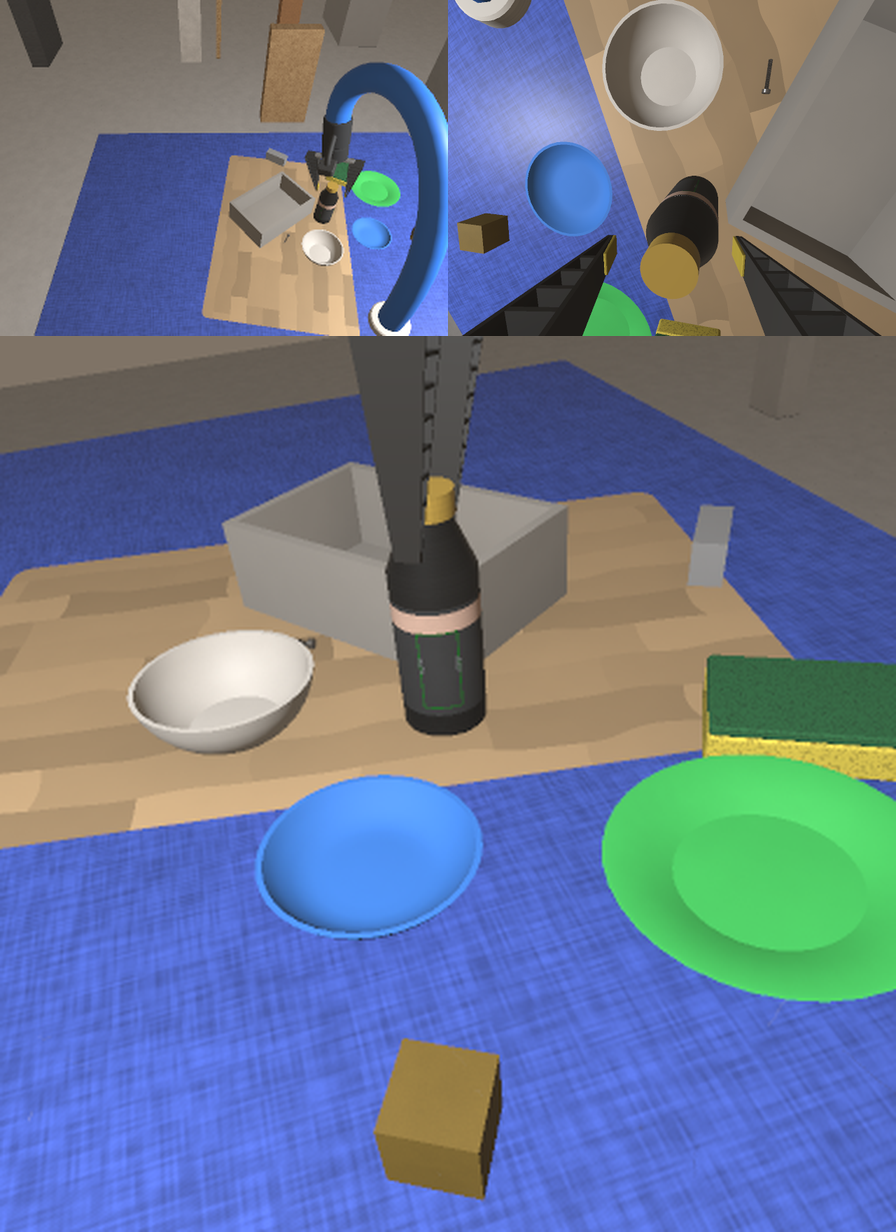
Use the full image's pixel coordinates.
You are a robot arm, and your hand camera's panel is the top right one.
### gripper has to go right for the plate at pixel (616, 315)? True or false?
False.

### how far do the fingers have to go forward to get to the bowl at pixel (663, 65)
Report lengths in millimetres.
116 mm.

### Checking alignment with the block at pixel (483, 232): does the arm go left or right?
Left.

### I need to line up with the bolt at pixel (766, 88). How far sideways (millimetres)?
Right 85 mm.

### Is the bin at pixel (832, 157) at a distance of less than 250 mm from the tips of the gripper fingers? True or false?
True.

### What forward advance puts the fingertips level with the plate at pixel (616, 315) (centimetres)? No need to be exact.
11 cm.

